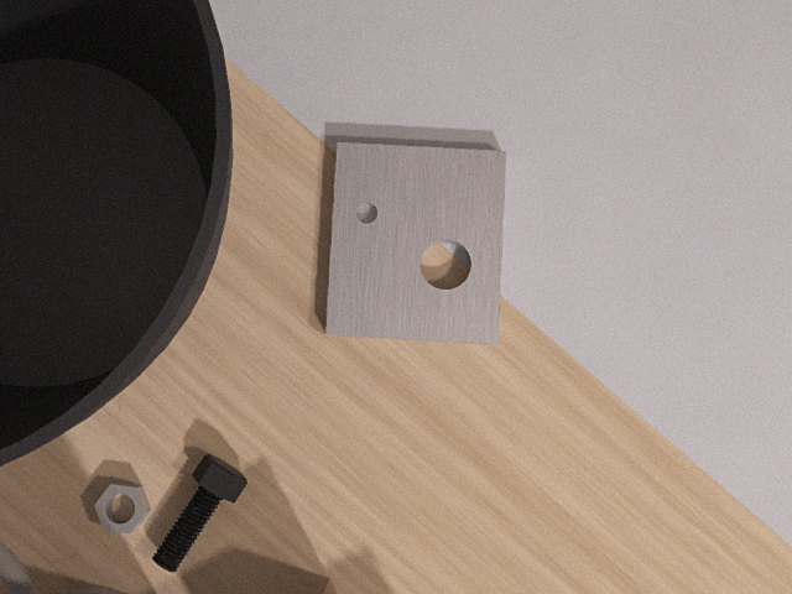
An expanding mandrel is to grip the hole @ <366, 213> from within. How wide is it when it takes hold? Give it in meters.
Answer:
0.01
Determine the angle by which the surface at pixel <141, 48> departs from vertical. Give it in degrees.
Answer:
12
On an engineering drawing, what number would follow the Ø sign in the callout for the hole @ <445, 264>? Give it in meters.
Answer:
0.02
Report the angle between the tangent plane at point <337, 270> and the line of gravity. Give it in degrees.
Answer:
90
